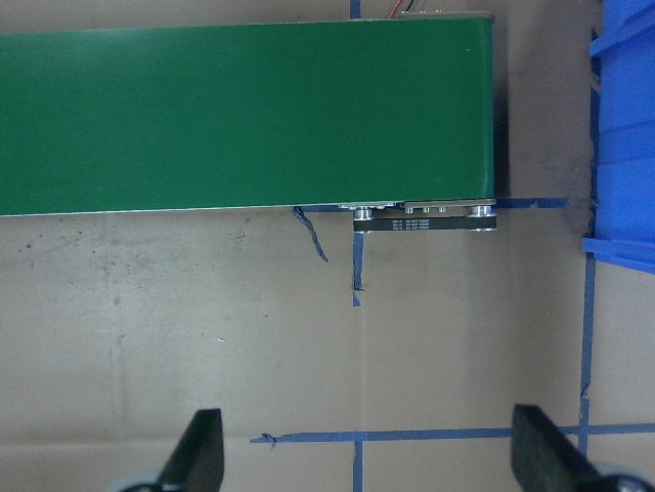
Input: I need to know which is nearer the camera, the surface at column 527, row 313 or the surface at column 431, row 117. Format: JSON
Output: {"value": "surface at column 431, row 117"}
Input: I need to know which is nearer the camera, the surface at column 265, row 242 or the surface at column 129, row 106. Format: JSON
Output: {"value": "surface at column 129, row 106"}
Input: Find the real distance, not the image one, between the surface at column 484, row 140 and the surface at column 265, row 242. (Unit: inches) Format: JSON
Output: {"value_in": 8.9}
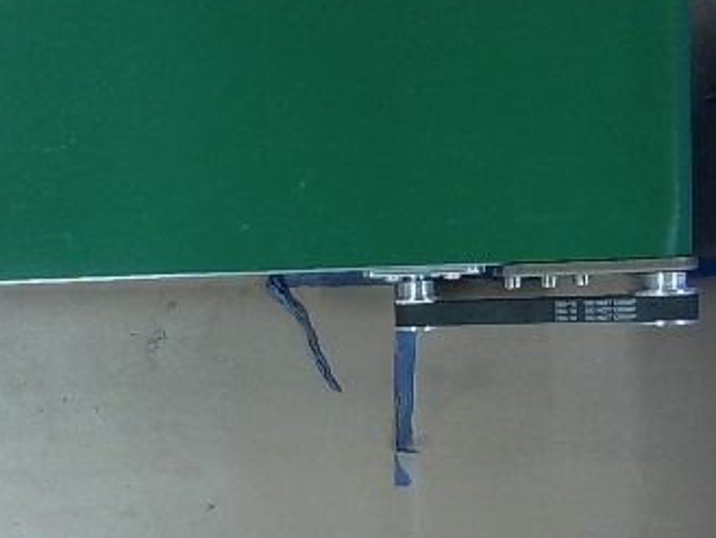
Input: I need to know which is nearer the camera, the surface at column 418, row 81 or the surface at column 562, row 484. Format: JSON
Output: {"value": "surface at column 418, row 81"}
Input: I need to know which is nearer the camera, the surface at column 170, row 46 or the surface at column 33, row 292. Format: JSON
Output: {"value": "surface at column 170, row 46"}
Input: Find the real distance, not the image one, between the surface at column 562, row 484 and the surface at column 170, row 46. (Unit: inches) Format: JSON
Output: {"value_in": 10.6}
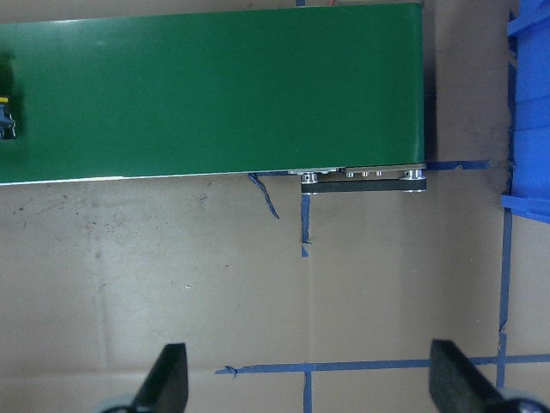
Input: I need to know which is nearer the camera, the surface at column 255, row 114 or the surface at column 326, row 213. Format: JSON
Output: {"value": "surface at column 255, row 114"}
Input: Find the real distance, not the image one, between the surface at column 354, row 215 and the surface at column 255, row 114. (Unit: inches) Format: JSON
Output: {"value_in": 6.7}
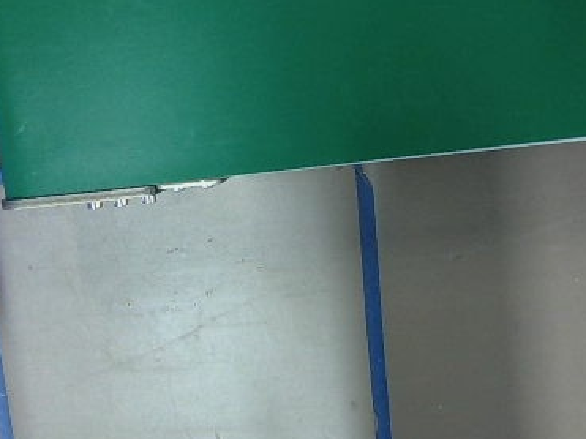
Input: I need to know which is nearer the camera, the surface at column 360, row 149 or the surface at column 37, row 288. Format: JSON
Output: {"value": "surface at column 360, row 149"}
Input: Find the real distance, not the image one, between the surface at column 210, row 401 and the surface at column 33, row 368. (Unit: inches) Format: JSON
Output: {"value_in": 4.4}
